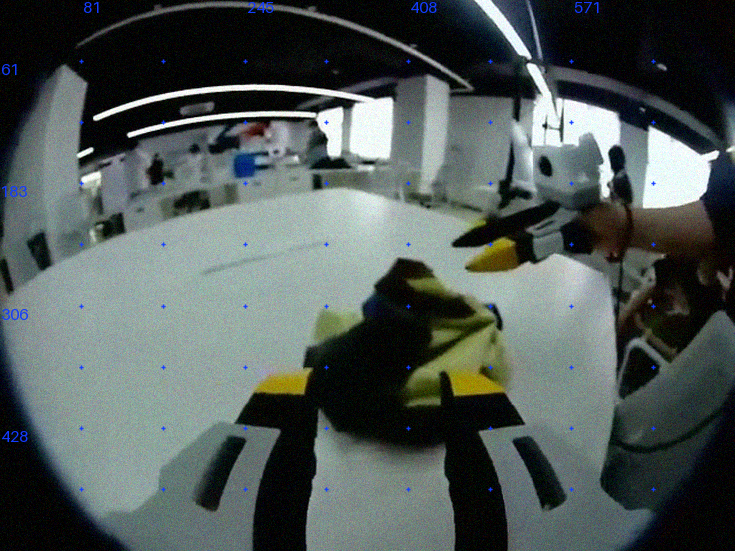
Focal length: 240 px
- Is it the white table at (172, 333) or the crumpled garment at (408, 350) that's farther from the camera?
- The white table.
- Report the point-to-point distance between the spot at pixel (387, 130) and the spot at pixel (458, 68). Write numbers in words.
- Two hundred eight centimetres.
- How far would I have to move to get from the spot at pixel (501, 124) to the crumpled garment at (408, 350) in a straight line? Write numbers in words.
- Four hundred eighty centimetres.
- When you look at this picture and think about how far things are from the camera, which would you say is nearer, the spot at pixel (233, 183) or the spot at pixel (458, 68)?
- The spot at pixel (233, 183).
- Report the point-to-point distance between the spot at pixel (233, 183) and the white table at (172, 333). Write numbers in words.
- Two hundred ten centimetres.
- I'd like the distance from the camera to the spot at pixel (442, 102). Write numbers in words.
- Three hundred fifty-one centimetres.
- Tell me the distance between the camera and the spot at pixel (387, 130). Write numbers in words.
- Four hundred fifty-eight centimetres.
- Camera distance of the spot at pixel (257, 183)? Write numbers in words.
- One hundred ninety-five centimetres.
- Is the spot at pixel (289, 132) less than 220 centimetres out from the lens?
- No.
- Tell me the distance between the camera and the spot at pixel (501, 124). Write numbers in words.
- Three hundred forty-four centimetres.
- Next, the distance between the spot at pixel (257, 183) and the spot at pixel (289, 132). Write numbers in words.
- Four hundred thirty-three centimetres.
